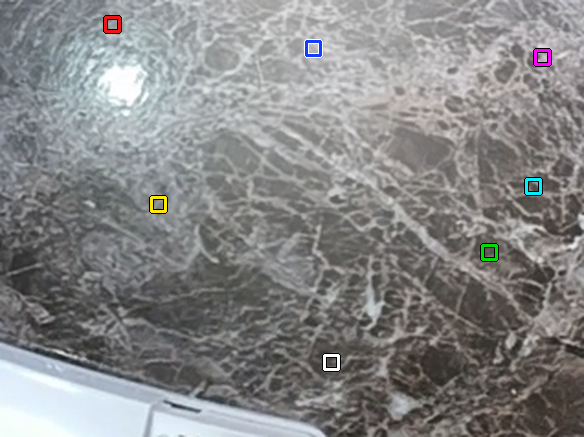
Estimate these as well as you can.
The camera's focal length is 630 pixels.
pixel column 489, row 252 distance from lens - 13 centimeters
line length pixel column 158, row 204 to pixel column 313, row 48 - 5 centimeters
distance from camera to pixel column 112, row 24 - 14 centimeters
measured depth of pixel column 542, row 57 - 13 centimeters
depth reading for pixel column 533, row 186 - 13 centimeters
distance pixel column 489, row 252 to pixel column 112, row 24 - 10 centimeters
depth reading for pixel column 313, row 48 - 13 centimeters
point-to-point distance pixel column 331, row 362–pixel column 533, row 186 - 6 centimeters
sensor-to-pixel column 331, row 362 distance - 13 centimeters
